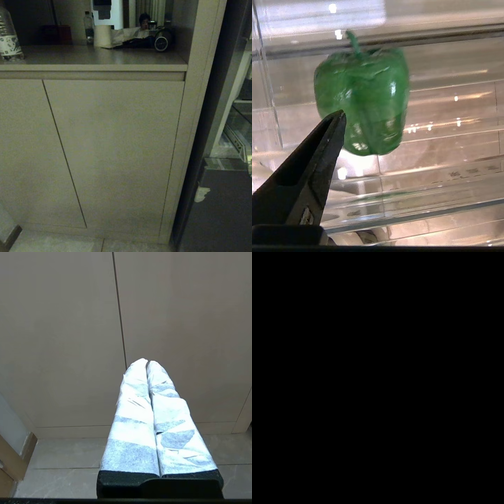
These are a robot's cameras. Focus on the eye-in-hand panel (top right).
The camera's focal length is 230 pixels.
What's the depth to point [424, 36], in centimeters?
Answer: I'd say 29.5 centimeters.
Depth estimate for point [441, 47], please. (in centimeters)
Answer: Around 29.6 centimeters.
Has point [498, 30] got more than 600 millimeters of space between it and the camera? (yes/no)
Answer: no
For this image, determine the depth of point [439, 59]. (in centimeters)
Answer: Maybe 29.9 centimeters.
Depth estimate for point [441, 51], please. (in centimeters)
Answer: About 29.7 centimeters.
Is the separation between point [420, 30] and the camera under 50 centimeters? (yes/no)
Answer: yes
